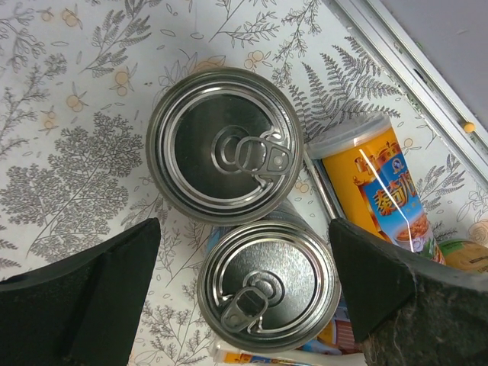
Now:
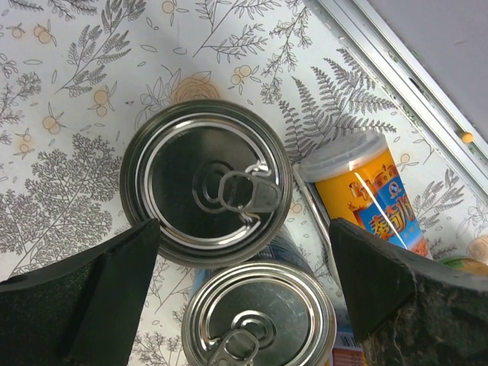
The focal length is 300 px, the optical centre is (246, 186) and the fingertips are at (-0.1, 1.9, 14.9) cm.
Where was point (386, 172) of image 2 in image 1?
[390, 149]
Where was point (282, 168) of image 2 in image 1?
[294, 134]
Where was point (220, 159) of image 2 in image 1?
[237, 125]
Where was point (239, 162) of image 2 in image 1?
[254, 127]
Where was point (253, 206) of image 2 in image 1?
[266, 169]
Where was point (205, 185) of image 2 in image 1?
[223, 149]
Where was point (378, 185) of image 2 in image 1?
[382, 161]
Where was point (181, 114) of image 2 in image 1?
[201, 83]
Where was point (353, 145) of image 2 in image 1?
[358, 124]
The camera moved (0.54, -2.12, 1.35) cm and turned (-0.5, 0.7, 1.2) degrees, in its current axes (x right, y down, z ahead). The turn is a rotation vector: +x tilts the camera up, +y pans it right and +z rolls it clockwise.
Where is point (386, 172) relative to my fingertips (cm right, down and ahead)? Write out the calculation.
Same point in image 1: (390, 149)
Lens distortion: small
Without the rotation = (390, 149) rotated by (0.5, -0.7, -1.2) degrees = (385, 144)
Disparity in y = 144 - 172 = -28 px
Pixels from centre = 144 - 186 = -42 px
Depth = (focal length * move down - pixels from centre * move ahead) / disparity = (300 * (-2.12) - (-42) * 1.35) / (-28) = (-636 - (-56.7)) / (-28) = -579.3 / (-28) = 20.7 cm
Right of the camera = (x - centre x) * depth / focal length = (386 - 246) * 20.7 / 300 = 9.7 cm
Down from the camera = (y - centre y) * depth / focal length = (172 - 186) * 20.7 / 300 = -1.0 cm
Offset = (right, down, depth) - fingertips = (9.7, -1.0, 20.7) - (-0.1, 1.9, 14.9) = (9.8, -2.9, 5.8) cm
If I closed now, would that point be between the fingertips? no
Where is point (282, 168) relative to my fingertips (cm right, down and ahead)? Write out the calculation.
Same point in image 1: (294, 134)
Lens distortion: small
Without the rotation = (294, 134) rotated by (0.5, -0.7, -1.2) degrees = (289, 130)
Disparity in y = 130 - 168 = -38 px
Pixels from centre = 130 - 186 = -56 px
Depth = (focal length * move down - pixels from centre * move ahead) / disparity = (300 * (-2.12) - (-56) * 1.35) / (-38) = (-636 - (-75.6)) / (-38) = -560.4 / (-38) = 14.7 cm
Right of the camera = (x - centre x) * depth / focal length = (282 - 246) * 14.7 / 300 = 1.8 cm
Down from the camera = (y - centre y) * depth / focal length = (168 - 186) * 14.7 / 300 = -0.9 cm
Offset = (right, down, depth) - fingertips = (1.8, -0.9, 14.7) - (-0.1, 1.9, 14.9) = (1.9, -2.8, -0.2) cm
If I closed now, would that point be between the fingertips? no
